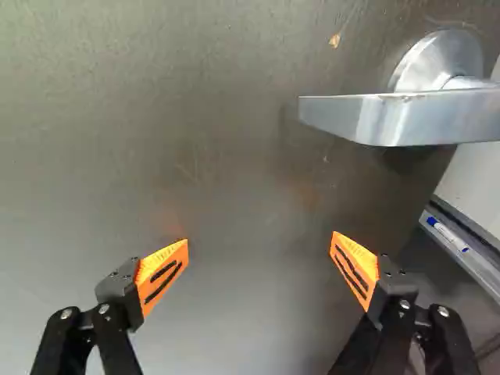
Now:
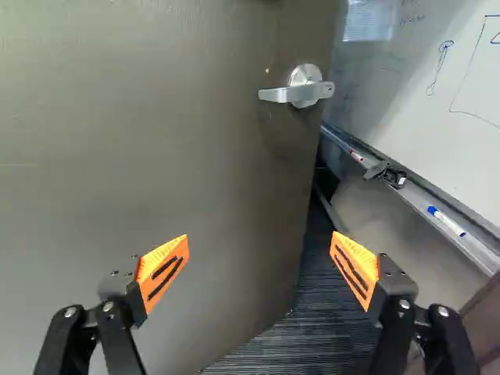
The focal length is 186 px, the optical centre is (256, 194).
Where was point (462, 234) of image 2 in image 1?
[464, 249]
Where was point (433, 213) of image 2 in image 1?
[433, 225]
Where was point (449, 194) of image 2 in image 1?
[451, 204]
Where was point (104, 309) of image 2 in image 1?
on the gripper
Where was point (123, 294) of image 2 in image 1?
on the gripper
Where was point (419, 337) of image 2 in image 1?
on the gripper
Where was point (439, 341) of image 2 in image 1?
on the gripper
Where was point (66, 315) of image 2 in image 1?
on the gripper
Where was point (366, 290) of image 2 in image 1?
on the gripper
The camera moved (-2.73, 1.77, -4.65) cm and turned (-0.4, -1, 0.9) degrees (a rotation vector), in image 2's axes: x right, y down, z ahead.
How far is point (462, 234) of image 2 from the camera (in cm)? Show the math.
In image 1: (464, 249)
Lens distortion: too large to triangulate
Depth by eye ≈ 46.3 cm
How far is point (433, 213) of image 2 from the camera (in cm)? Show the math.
In image 1: (433, 225)
Lens distortion: small
With the camera's turn undone = (433, 225) rotated by (0.4, 1, -0.9) degrees = (440, 221)
Shift in y = 221 − 213 = 8 px, too small to triangulate
Depth by eye ≈ 54.1 cm
